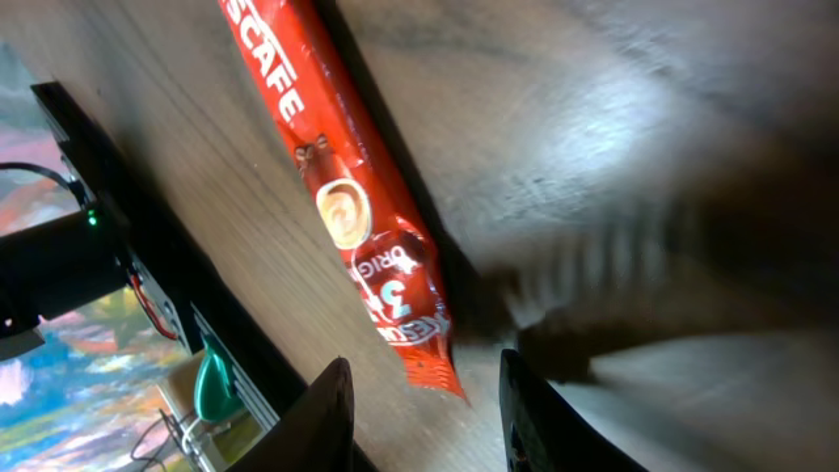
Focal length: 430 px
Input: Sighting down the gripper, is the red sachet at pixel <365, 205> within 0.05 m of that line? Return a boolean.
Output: True
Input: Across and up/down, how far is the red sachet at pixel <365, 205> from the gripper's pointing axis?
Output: Left: 0.4 in and up: 1.5 in
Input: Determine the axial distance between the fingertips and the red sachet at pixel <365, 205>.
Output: About 0.7 in
